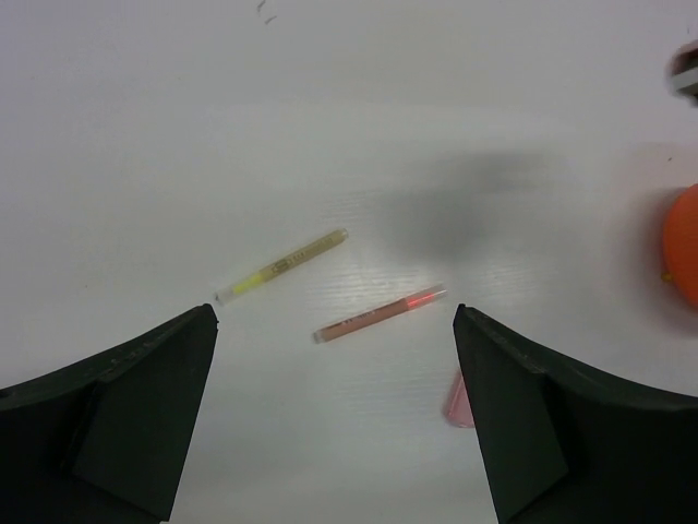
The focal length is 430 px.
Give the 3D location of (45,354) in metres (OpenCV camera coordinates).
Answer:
(-0.234, 0.070, 0.321)

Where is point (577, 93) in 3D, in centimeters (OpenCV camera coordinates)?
(23.6, -17.8, 44.5)

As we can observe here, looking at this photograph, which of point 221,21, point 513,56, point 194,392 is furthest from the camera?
point 513,56

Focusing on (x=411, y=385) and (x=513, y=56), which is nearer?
(x=411, y=385)

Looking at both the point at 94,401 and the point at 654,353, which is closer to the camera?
the point at 94,401

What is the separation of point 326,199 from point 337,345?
0.127 meters

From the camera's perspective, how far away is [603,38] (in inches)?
18.25

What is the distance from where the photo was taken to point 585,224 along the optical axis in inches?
16.45

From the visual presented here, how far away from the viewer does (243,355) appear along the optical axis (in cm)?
34.4

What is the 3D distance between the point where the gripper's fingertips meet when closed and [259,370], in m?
0.218

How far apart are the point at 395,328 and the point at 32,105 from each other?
1.169ft

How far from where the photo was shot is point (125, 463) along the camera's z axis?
9.1 centimetres

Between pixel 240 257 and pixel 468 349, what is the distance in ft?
0.855

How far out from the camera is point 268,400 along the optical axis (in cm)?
34.1

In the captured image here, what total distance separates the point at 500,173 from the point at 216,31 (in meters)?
0.297

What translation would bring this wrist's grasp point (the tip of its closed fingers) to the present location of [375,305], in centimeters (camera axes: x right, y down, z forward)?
(2.6, 1.8, 21.9)

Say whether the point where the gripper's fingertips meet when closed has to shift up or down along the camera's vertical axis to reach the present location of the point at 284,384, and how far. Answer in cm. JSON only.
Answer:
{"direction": "down", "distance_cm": 8.0}

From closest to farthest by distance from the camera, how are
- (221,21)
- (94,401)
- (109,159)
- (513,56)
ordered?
(94,401)
(109,159)
(221,21)
(513,56)

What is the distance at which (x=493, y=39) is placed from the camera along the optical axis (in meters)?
0.439

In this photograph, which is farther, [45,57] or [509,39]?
[509,39]

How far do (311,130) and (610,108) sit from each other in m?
0.319

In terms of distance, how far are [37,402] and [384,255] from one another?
0.320 m

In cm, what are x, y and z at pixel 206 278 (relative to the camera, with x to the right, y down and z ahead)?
(-12.0, 1.3, 35.0)

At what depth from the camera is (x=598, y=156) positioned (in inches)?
17.11

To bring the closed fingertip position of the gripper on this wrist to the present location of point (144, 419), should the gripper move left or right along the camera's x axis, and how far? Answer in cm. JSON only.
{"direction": "left", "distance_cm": 4.2}

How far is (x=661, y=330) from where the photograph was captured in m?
0.411

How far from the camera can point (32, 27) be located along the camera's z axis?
1.192 feet
